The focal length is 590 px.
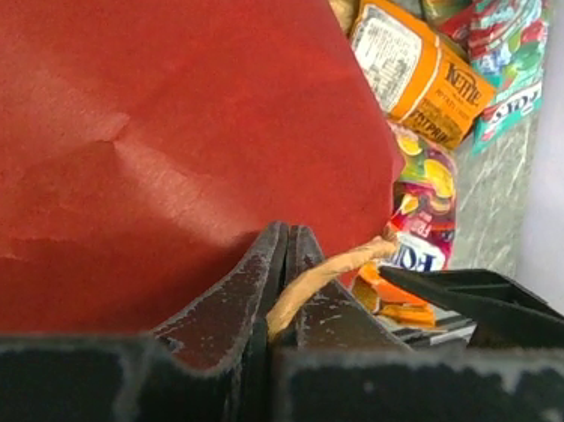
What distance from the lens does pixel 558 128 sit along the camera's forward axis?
0.87m

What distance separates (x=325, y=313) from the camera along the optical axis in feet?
0.30

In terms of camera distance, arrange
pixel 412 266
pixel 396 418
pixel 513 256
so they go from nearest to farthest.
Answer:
pixel 396 418
pixel 412 266
pixel 513 256

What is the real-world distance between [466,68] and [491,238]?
1.091ft

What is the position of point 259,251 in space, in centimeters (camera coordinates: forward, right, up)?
(12.2, -0.4, -0.8)

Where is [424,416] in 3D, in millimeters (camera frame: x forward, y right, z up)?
(33, 8, -11)

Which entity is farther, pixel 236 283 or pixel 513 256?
pixel 513 256

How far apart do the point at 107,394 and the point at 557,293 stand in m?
0.95

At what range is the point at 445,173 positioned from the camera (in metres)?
0.51

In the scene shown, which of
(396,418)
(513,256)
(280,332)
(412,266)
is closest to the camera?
(396,418)

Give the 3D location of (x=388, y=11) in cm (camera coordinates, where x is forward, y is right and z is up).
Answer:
(50.1, 9.4, 17.6)

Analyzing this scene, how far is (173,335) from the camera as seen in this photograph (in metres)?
0.08

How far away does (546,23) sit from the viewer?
1.896ft

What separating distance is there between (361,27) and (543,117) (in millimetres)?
528

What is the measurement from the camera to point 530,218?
90.6 cm

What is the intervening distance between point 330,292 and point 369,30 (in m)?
0.42

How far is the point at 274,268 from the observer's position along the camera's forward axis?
0.374ft

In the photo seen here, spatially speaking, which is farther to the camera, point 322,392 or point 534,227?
point 534,227

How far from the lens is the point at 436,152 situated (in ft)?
1.69

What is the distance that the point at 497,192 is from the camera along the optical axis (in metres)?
0.79

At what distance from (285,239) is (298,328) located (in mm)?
48

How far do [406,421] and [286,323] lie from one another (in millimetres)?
57

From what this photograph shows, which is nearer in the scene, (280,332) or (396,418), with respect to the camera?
(396,418)
